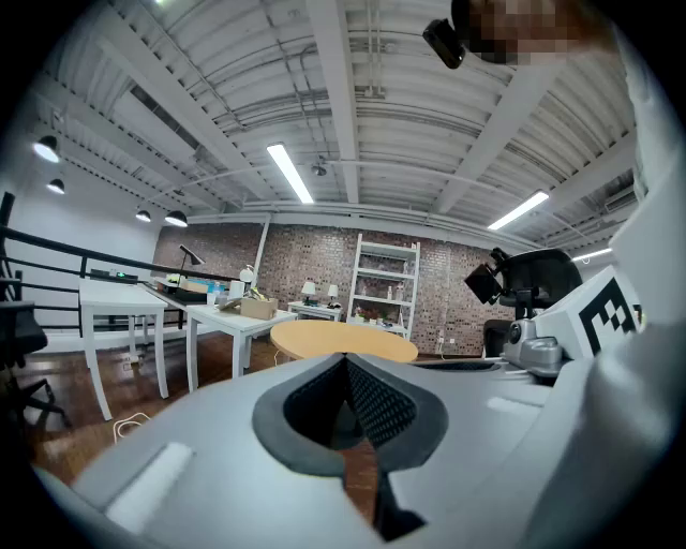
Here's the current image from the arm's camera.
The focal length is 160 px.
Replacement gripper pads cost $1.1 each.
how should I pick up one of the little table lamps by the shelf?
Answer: Grip it by the base rather than the shade, and watch for a power cord.
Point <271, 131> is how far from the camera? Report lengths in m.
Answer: roughly 1.58 metres
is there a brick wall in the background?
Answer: Yes, at the back.
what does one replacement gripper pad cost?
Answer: $1.1
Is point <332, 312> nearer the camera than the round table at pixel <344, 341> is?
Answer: no
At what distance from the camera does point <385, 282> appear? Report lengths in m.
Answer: roughly 2.89 metres
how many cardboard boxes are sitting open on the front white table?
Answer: There is one cardboard box on it.
